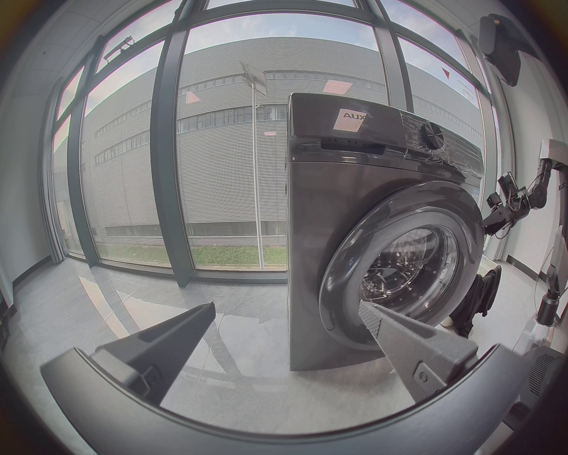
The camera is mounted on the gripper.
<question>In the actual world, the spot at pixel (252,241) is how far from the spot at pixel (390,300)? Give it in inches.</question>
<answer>about 32.0 inches</answer>
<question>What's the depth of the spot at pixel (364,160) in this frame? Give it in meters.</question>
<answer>about 0.229 meters</answer>
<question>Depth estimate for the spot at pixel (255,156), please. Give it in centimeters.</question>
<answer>about 82.1 centimeters</answer>
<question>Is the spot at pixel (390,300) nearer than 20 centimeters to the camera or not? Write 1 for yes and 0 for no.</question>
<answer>0</answer>
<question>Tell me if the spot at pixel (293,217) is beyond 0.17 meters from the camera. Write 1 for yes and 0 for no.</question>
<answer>1</answer>
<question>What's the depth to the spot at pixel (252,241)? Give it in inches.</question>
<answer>about 39.0 inches</answer>
